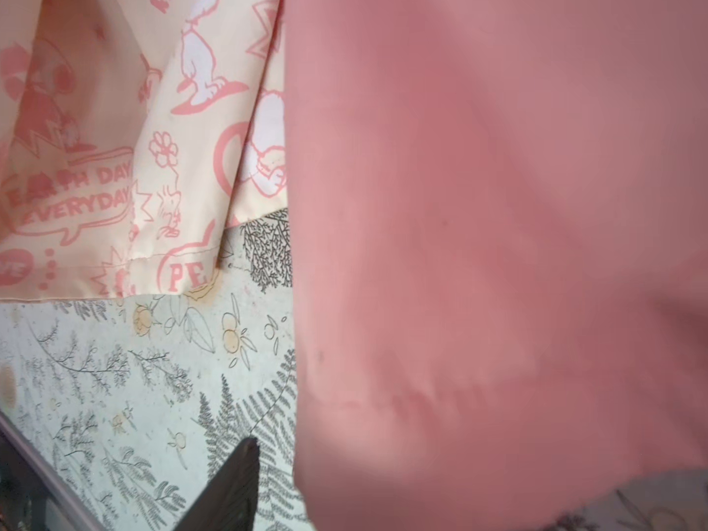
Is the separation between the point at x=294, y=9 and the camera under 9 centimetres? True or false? false
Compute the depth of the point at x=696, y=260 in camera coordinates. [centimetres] 7.7 centimetres
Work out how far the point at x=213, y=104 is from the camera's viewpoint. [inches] 5.3 inches
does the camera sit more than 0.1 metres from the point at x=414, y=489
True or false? false
